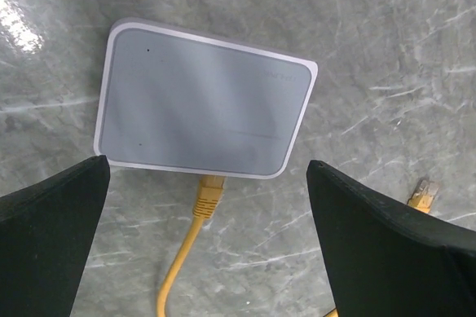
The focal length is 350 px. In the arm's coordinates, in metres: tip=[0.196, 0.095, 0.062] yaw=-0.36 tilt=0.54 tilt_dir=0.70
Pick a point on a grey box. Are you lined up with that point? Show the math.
Grey box: pixel (202, 109)
Going straight down, the gripper lands at: (191, 134)
Offset right in the picture: about 0.006 m
Offset up in the picture: about 0.013 m
Picture right, in the arm's axes = (cos(yaw), sin(yaw)) = (cos(-0.36), sin(-0.36)) = (0.936, -0.352)
Picture up, in the arm's axes = (-sin(yaw), cos(yaw)) = (0.352, 0.936)
Move = offset right * picture right + offset up * picture up = 0.006 * (0.936, -0.352) + 0.013 * (0.352, 0.936) = (0.010, 0.010) m
Target = tip + move = (0.196, 0.095) + (0.010, 0.010) = (0.206, 0.105) m
Distance to move = sqrt(0.010^2 + 0.010^2) = 0.014 m
Lined up (within 0.02 m)? 0.014 < 0.02, so yes
